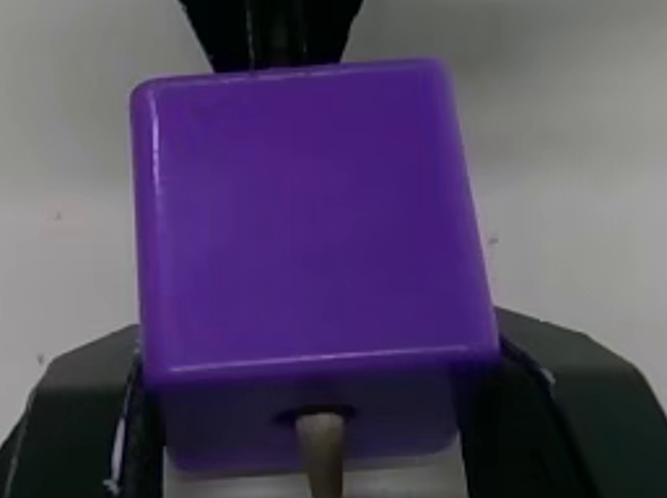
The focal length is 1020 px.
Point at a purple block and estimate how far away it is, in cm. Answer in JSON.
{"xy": [307, 229], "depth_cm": 8.3}
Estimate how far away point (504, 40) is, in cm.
12.7
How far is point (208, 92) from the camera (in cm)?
8.9
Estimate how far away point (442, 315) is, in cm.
7.9
